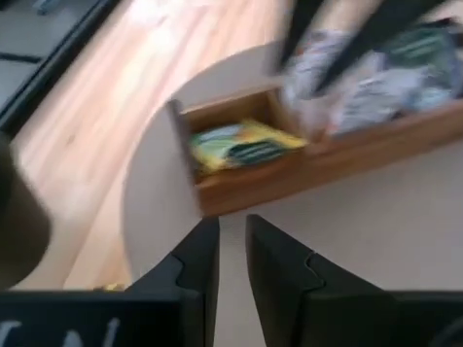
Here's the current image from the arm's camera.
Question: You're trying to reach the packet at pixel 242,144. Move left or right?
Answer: right

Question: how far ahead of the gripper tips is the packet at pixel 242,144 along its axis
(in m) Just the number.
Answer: 0.114

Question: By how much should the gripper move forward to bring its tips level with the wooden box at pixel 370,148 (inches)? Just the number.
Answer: 4.9

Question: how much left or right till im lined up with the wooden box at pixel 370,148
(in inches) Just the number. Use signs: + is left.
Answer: -4.3

